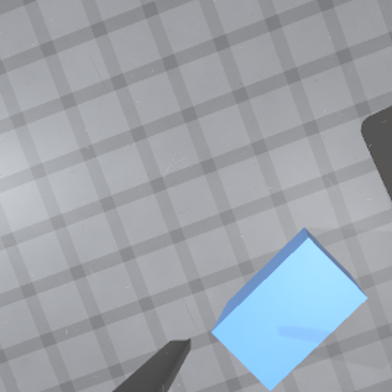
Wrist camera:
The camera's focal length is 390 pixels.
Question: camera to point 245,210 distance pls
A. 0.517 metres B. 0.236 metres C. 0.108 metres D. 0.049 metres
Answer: B. 0.236 metres

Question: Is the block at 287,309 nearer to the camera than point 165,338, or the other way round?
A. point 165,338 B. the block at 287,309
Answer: B. the block at 287,309

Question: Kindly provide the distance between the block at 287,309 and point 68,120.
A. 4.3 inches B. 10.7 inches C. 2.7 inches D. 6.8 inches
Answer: D. 6.8 inches

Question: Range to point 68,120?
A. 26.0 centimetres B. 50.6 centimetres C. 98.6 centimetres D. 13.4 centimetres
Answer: A. 26.0 centimetres

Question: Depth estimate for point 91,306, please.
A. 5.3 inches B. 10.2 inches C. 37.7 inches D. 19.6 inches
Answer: B. 10.2 inches

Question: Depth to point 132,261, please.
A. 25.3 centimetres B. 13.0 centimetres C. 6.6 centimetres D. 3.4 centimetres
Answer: A. 25.3 centimetres

